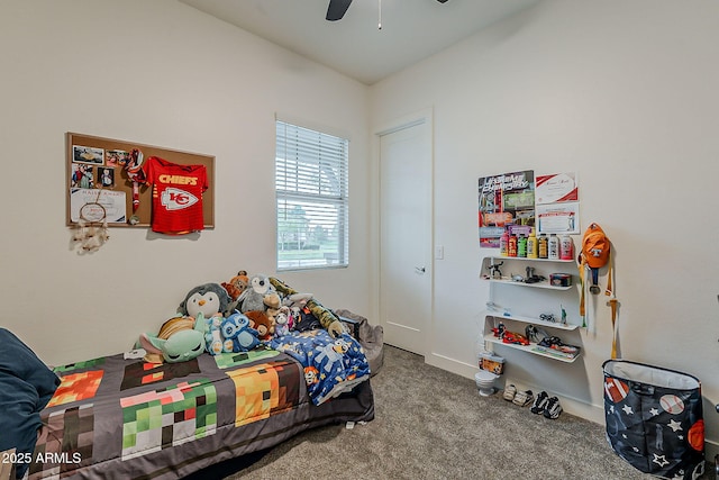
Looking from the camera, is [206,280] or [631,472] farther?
[206,280]

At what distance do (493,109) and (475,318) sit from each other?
181 centimetres

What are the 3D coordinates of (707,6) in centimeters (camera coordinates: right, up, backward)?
(195, 131, -180)

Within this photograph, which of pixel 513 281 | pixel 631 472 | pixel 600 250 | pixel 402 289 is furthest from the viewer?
pixel 402 289

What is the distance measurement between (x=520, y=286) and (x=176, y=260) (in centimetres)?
270

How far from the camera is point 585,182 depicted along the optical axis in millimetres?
2232

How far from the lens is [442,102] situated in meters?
3.08

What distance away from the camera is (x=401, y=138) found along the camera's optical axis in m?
3.55

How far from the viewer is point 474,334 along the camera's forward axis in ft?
9.32

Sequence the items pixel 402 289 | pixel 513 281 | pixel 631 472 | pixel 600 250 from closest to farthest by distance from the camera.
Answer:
pixel 631 472, pixel 600 250, pixel 513 281, pixel 402 289

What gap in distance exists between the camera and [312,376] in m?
1.99

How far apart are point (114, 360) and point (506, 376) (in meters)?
2.86

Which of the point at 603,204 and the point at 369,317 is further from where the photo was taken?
the point at 369,317

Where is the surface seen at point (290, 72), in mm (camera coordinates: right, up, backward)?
(-671, 1626, -3117)

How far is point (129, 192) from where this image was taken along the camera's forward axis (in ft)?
7.42

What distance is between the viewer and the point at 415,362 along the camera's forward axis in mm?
3209

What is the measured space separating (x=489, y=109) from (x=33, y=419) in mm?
3378

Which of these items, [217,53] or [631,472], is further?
[217,53]

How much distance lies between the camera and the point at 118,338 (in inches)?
88.4

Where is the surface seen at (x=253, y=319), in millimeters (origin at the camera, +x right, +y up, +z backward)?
(-774, -582, -2340)

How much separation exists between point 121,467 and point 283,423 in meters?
0.76

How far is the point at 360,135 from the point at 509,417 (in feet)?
10.1

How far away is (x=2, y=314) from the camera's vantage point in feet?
6.20
